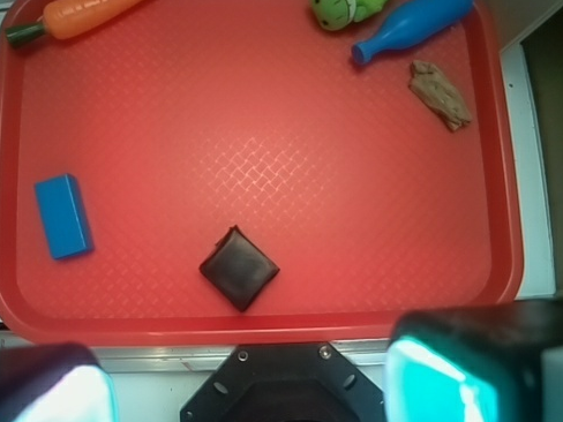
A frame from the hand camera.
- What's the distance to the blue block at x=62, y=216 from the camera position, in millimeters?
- Its depth is about 284 mm.
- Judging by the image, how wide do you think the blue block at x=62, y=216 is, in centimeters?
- Something like 3 cm.
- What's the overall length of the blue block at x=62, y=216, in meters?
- Roughly 0.06 m at its longest.
